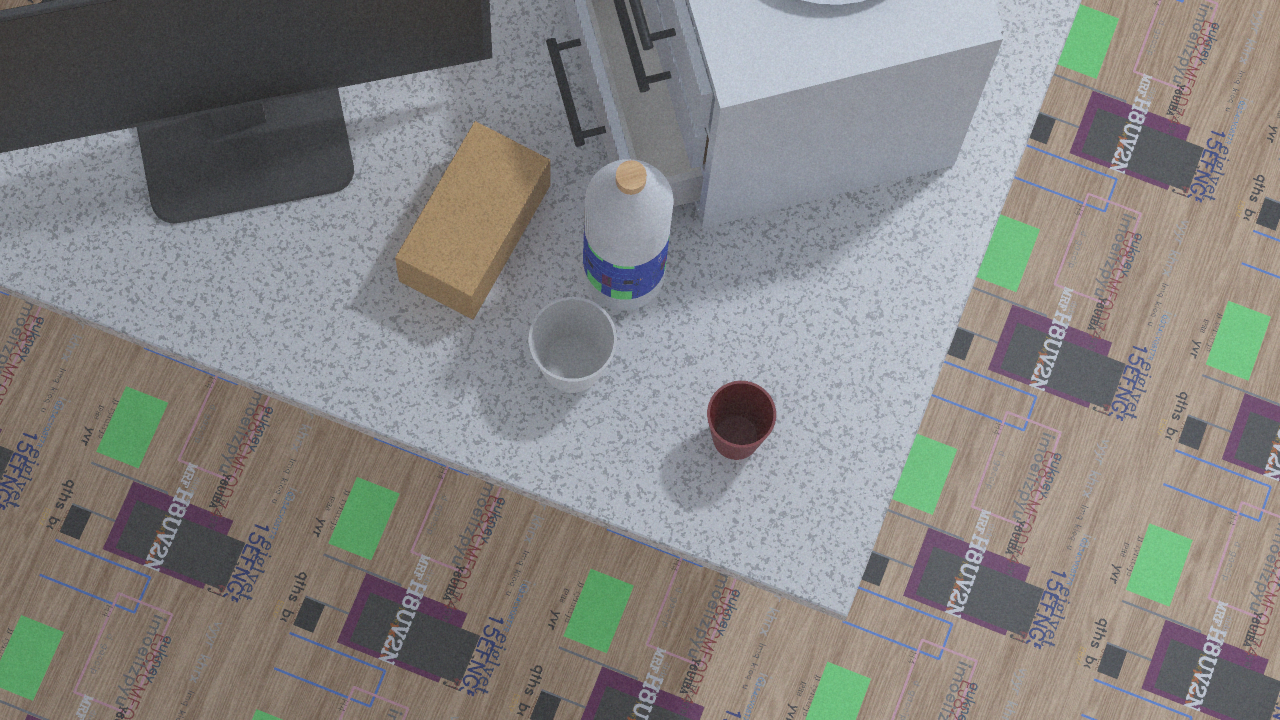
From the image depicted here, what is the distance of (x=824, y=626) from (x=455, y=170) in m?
1.089

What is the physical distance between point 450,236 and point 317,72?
0.218m

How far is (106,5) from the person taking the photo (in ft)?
9.292

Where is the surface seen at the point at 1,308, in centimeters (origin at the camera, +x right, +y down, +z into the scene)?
(-86.3, -7.0, 406.6)

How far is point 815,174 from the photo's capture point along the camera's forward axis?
3155 mm

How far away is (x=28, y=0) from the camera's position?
4.188 metres

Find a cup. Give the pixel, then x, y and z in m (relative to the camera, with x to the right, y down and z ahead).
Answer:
(572,342), at (-0.071, -0.019, 3.186)

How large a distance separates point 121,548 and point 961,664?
1121mm

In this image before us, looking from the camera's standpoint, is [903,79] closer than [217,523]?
Yes

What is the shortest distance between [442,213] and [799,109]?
42.1 cm

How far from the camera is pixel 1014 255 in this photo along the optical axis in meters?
4.128

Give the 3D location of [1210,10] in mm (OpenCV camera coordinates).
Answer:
(803, -492, 4235)

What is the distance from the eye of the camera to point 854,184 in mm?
3225

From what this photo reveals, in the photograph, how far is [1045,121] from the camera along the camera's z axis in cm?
418.3

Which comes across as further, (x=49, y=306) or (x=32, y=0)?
(x=32, y=0)

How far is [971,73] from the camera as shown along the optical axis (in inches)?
117.24

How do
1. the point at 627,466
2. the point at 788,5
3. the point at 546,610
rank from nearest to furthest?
1. the point at 788,5
2. the point at 627,466
3. the point at 546,610

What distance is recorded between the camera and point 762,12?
2.905 meters
